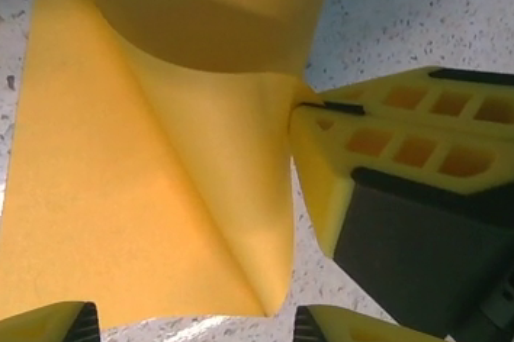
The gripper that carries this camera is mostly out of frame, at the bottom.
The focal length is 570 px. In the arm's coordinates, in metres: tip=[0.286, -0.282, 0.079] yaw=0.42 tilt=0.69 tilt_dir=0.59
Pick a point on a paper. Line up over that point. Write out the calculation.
Paper: pixel (145, 196)
Going straight down, the gripper lands at: (28, 182)
Offset right in the image ≈ 0.035 m
Offset up in the image ≈ -0.015 m
Image right, in the arm's axes = (cos(yaw), sin(yaw)) = (cos(0.42), sin(0.42)) = (0.913, 0.408)
Image up, in the arm's axes = (-sin(yaw), cos(yaw)) = (-0.408, 0.913)
Move = offset right × image right + offset up × image up = 0.035 × (0.913, 0.408) + (-0.015) × (-0.408, 0.913) = (0.038, 0.001) m
Goal = tip + move = (0.286, -0.282) + (0.038, 0.001) = (0.324, -0.281) m
Distance to move = √(0.038² + 0.001²) = 0.038 m
Lined up before moving (within 0.02 m)? 0.038 ≥ 0.02, so no
